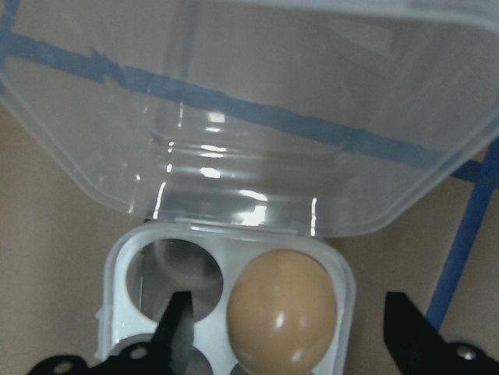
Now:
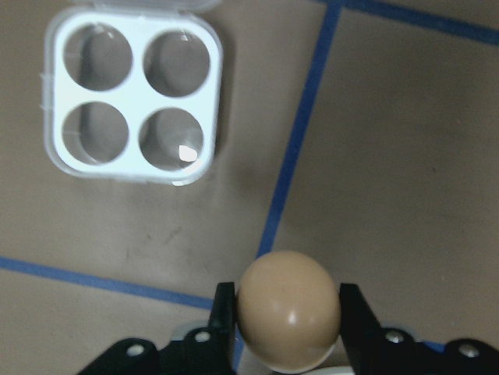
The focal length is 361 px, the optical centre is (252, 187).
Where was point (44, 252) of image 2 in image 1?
out of view
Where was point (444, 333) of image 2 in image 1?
out of view
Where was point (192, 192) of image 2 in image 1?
out of view
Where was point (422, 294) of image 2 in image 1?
out of view
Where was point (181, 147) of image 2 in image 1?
out of view
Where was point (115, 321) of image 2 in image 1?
out of view
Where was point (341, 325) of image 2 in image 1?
on the gripper
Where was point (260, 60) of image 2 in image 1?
hidden
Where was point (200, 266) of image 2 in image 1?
out of view
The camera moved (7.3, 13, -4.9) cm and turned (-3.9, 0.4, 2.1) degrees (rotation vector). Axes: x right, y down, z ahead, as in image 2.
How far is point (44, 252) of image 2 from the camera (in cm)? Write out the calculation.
In image 1: out of view, so can't triangulate
Estimated depth ~ 26.8 cm
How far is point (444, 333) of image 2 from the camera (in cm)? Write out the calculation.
In image 1: out of view, so can't triangulate
Estimated depth ~ 28.6 cm
